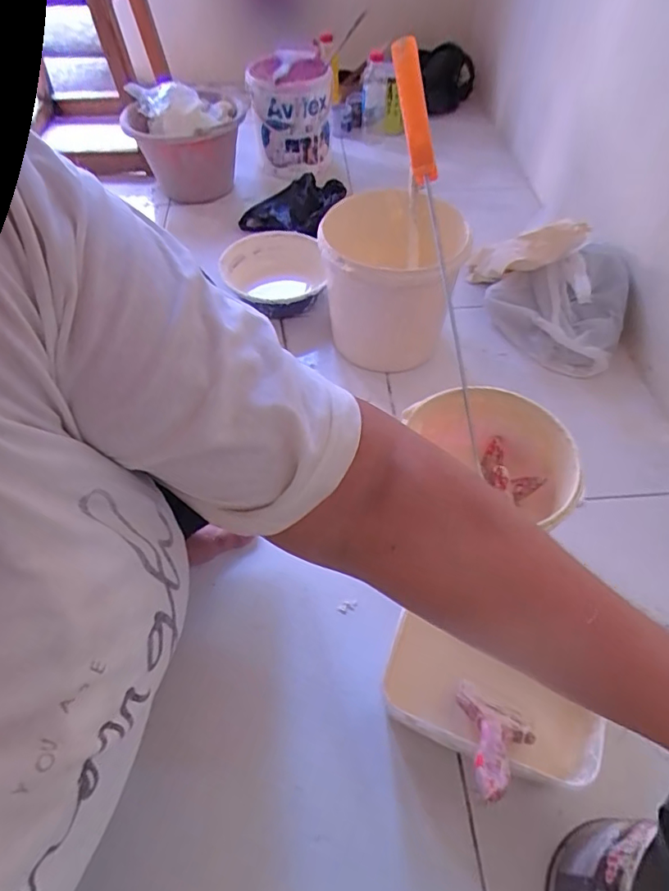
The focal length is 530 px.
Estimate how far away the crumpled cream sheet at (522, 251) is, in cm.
84.5
